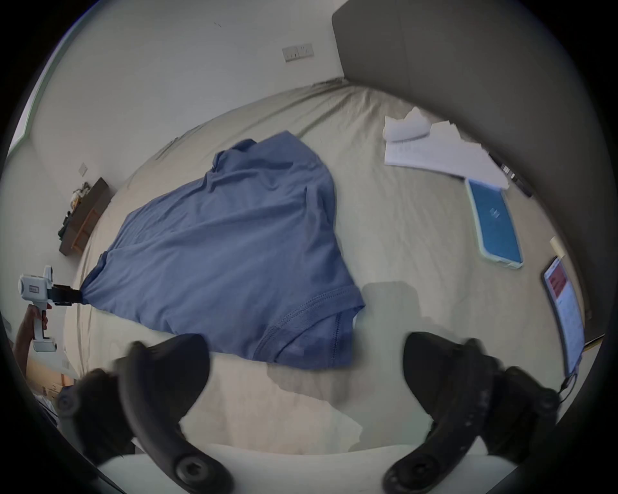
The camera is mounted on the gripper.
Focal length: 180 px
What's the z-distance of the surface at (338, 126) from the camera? about 35.7 centimeters
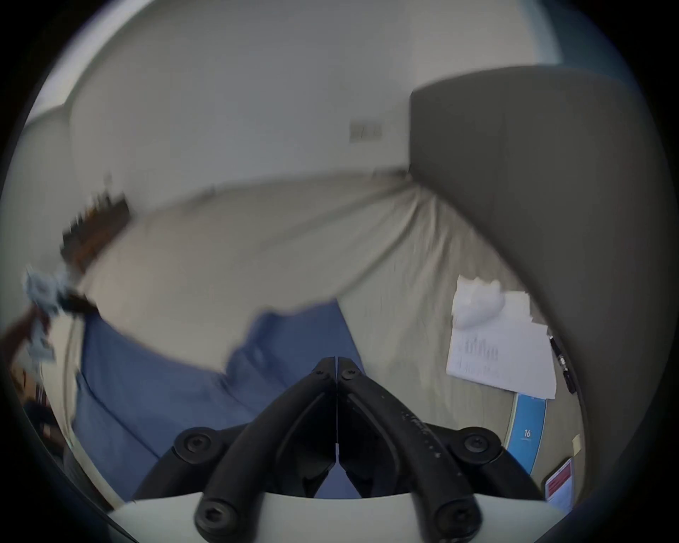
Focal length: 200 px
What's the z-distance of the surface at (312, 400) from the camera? about 6.9 centimeters
